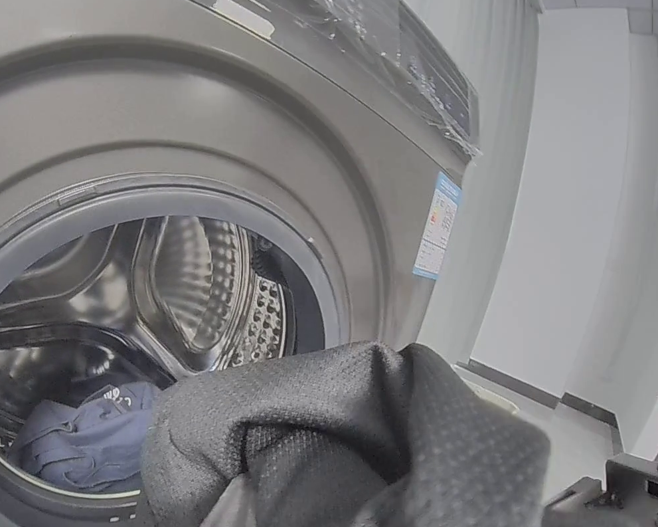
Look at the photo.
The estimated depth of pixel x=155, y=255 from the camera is 450 millimeters.
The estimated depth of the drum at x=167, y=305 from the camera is 485 millimeters.
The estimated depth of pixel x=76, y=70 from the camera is 125 millimeters.
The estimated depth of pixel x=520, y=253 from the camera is 2264 millimeters.
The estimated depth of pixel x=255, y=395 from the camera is 106 millimeters.
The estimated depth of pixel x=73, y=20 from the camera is 112 millimeters.
